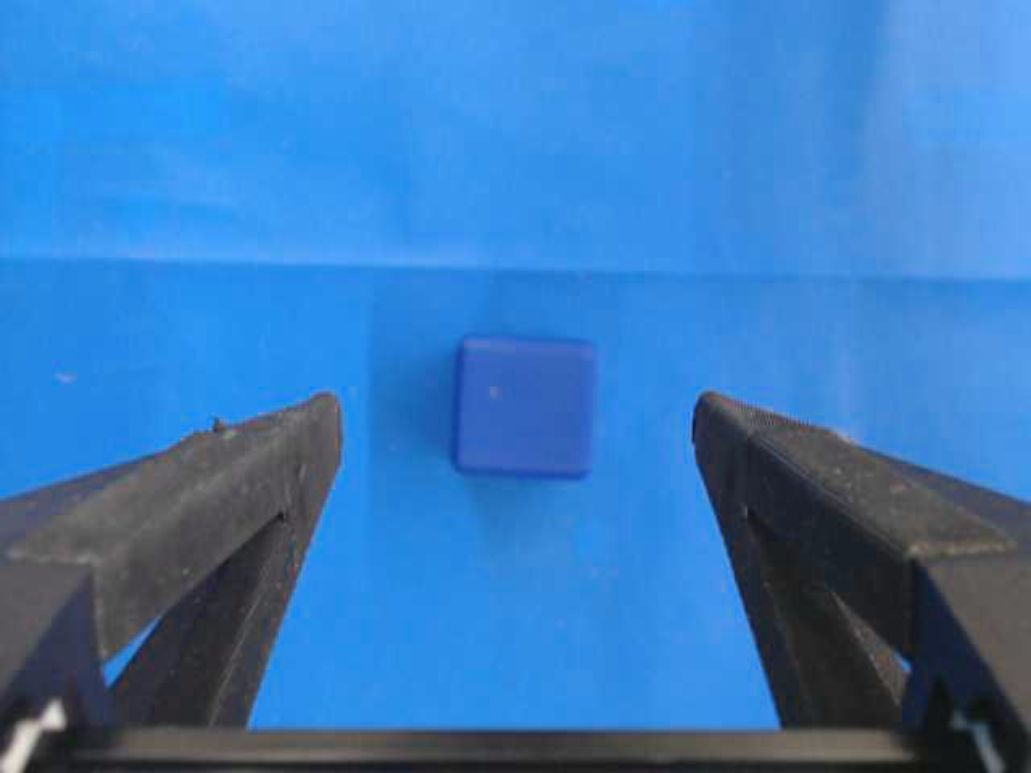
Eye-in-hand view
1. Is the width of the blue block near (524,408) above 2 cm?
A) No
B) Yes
B
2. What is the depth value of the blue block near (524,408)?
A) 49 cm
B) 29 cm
B
